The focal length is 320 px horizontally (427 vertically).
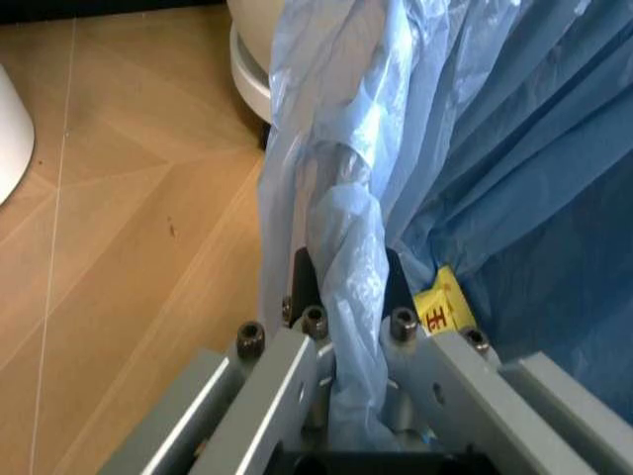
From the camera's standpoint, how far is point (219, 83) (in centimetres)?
76.3

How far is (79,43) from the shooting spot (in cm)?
77.9

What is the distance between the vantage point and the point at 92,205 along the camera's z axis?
585 mm

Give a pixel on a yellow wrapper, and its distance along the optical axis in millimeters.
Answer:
[437, 308], 275 millimeters

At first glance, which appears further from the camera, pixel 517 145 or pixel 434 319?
pixel 434 319

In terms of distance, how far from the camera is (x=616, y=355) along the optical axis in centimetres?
19.3

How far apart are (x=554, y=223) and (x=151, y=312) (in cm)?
52.3

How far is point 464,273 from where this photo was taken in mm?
276

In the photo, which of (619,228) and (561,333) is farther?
(561,333)

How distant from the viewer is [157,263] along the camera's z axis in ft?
1.798

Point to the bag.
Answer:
(345,228)

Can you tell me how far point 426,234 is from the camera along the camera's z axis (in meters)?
0.276

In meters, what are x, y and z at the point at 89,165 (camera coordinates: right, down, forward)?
(-0.438, -0.109, 0.623)

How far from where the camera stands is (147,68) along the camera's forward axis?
76.3cm

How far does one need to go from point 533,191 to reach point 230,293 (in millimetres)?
441

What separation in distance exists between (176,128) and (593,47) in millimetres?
694

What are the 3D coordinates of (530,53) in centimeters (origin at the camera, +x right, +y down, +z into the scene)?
(11.2, -7.2, 16.5)

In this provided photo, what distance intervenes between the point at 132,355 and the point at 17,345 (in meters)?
0.164

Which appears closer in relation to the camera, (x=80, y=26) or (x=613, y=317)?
(x=613, y=317)
